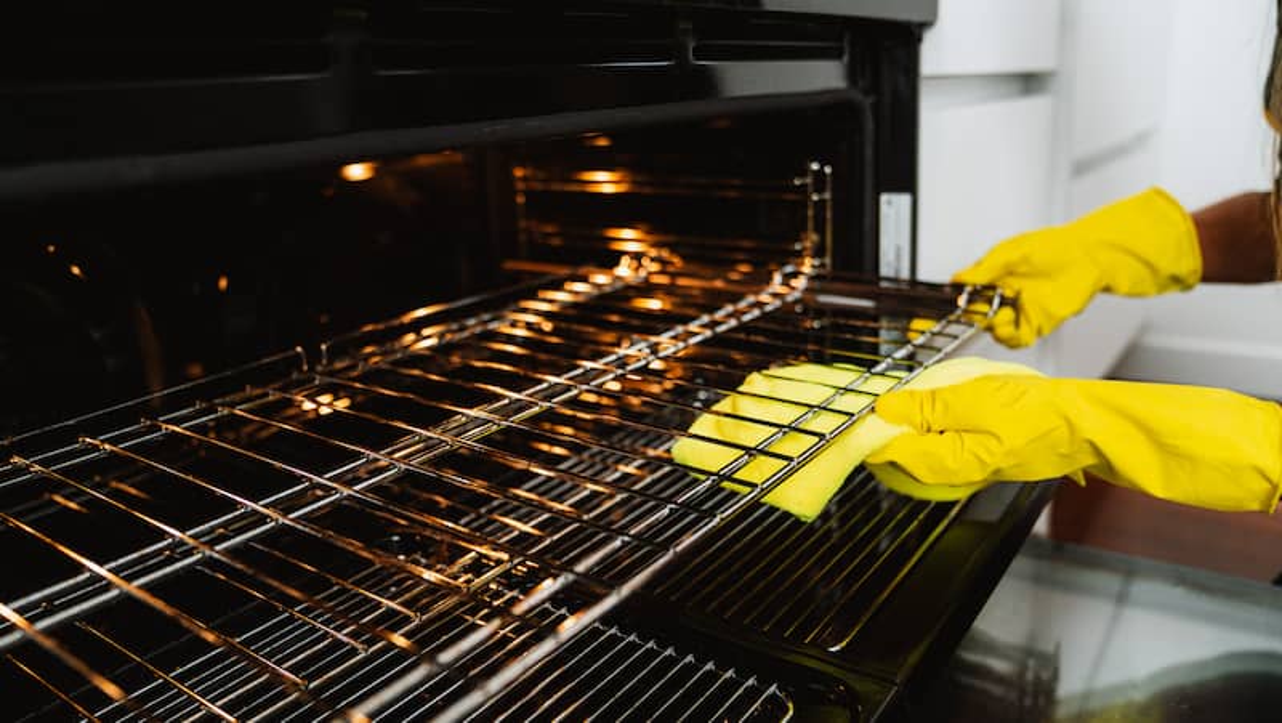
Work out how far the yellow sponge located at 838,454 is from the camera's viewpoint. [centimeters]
Close to 85.3 centimeters.
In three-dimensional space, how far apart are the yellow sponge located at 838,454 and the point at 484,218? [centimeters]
It's about 47.8 centimeters.
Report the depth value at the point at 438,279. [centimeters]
117.4 centimeters, roughly.
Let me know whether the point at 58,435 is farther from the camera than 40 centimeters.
Yes
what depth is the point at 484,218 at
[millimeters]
Approximately 1235 millimeters.
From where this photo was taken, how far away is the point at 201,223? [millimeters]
Roughly 996 millimeters from the viewpoint.
